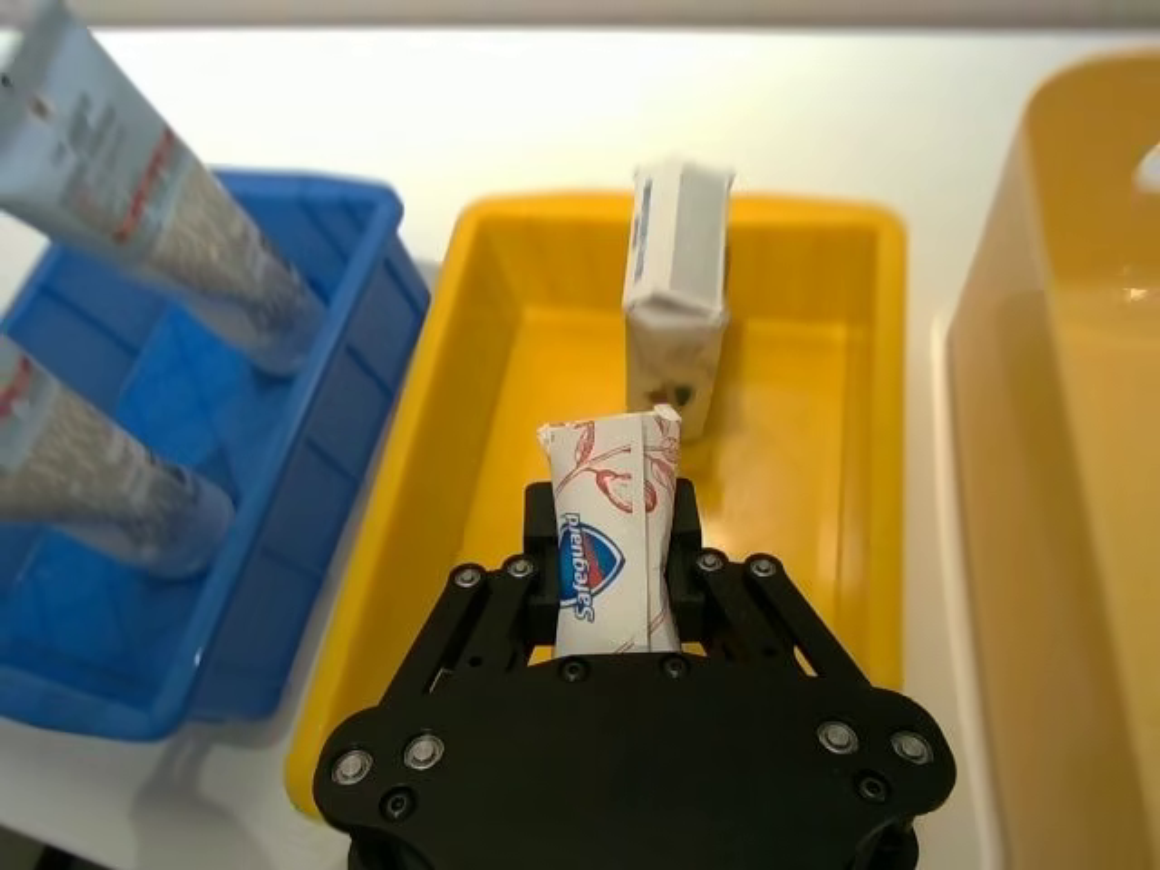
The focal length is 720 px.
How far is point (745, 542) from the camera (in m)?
0.294
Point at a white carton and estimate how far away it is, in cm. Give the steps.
Location: (611, 535)
Edges: (557, 533), (671, 528)
Apparent size = sqrt((671 - 557)^2 + (533 - 528)^2) = 114 px
Physical size ≈ 2.5 cm
Depth = focal length * physical size / apparent size = 720 * 2.5 / 114 = 15.8 cm
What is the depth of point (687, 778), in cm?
10.2
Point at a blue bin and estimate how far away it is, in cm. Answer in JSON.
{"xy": [109, 653], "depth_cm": 32.5}
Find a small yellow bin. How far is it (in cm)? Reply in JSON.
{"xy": [454, 472], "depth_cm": 30.2}
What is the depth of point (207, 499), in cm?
31.9
